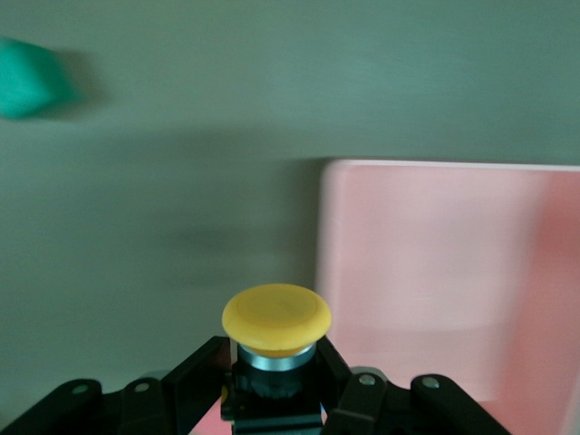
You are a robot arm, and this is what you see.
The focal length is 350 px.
> What depth would a depth sensor at the camera report for the point seen at (276,341) in meters? Round it.
Around 0.12 m
> Please compare the spot at pixel (43,88) and the spot at pixel (83,367) and say which is nearer to the camera.
The spot at pixel (43,88)
> what's the gap in depth from the spot at pixel (200,113) to the spot at pixel (473,305)
Use meters. Round it.
Around 0.06 m
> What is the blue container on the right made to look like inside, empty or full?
The container is pink, not blue, and looks empty
> In the actual world, the spot at pixel (565,271) is how far from the point seen at (276,341) in meters? Round it.
Around 0.34 m
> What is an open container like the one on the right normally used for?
Holding or storing items
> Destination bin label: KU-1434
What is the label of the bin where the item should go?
KU-1434
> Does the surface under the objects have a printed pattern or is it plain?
It's plain
